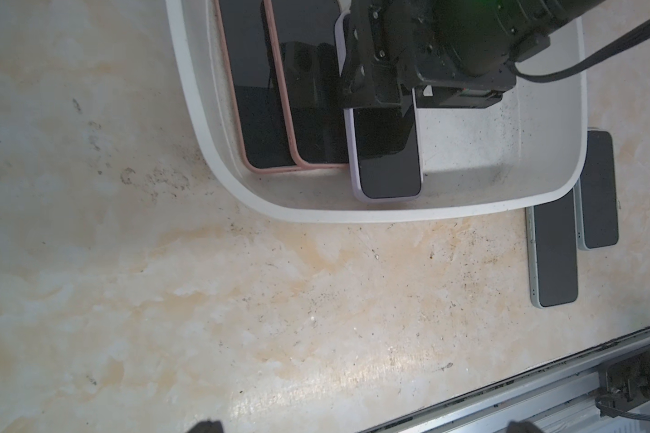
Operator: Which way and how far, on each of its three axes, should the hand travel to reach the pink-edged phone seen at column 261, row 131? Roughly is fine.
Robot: About 8 centimetres to the left, 6 centimetres up and 21 centimetres forward.
